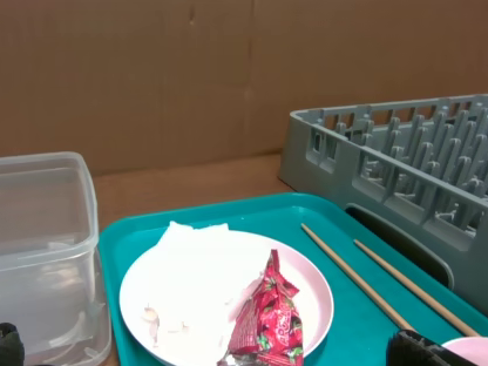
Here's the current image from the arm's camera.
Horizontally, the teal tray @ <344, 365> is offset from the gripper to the right.
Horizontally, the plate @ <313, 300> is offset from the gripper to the right.
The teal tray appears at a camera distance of 29.5 cm.
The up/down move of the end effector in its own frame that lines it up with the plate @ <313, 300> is 15.3 cm down.
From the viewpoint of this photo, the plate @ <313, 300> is 34.4 cm away.
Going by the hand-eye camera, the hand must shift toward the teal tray down.
